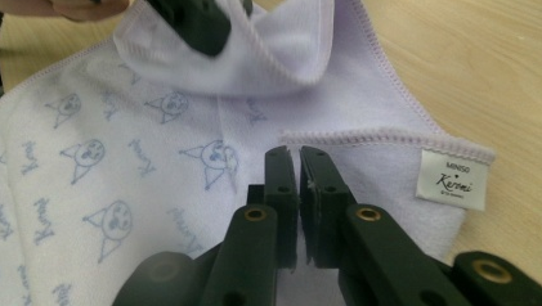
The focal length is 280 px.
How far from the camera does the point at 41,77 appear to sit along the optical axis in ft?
0.642

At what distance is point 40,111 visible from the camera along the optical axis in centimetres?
17.8

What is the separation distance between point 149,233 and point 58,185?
0.064 meters

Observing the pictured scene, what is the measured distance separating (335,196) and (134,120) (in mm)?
139

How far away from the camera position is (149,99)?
0.172m

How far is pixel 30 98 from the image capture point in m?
0.185

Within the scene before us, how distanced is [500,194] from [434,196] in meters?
0.051

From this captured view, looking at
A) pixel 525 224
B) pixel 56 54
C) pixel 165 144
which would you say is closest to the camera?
pixel 525 224

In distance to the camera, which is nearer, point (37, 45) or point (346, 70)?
point (346, 70)

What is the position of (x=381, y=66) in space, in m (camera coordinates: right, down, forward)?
(0.065, -0.051, 0.165)

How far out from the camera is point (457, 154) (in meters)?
0.105

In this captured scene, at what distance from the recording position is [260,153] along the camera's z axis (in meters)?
0.139

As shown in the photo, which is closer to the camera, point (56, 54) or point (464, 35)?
point (464, 35)

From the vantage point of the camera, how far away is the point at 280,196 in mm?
75

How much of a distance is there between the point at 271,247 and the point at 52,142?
0.555ft

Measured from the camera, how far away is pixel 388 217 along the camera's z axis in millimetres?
68

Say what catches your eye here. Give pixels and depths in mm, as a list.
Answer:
- sewn label [455, 179]: 103 mm

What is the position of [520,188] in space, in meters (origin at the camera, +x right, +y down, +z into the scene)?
(0.113, 0.016, 0.126)
